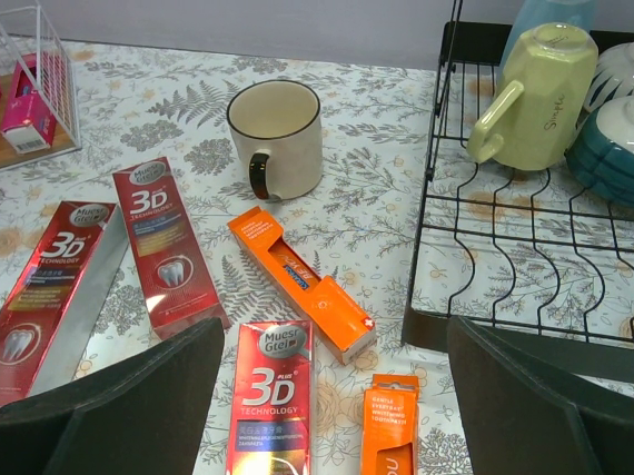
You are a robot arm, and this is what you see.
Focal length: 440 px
Question: For the cream mug at pixel column 274, row 116 to stay on its side of the gripper but get farther away, must it move left or right in the camera's view?
Answer: Left

Question: The red carton at pixel column 175, row 277 would vanish from the frame earliest under a pan in which direction, left or right?
Answer: Right

Question: Taking x to grow rightward, would the offset dx = x_centre - x_object for the red carton at pixel column 175, row 277 be negative or positive?
Answer: Positive

